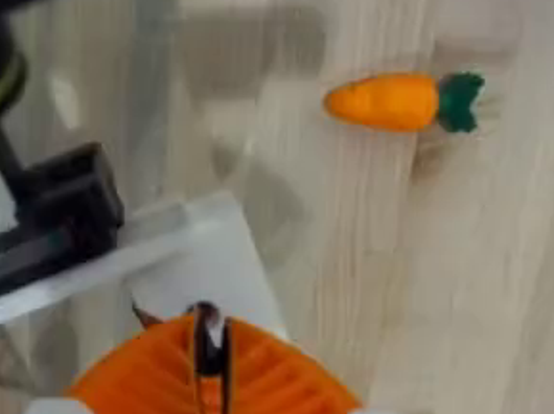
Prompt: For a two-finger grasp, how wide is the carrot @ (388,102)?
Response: 3 centimeters

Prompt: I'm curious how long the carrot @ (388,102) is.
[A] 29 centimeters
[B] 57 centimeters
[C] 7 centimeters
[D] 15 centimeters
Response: C

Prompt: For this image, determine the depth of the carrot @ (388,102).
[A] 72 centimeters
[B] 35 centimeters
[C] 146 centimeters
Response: B

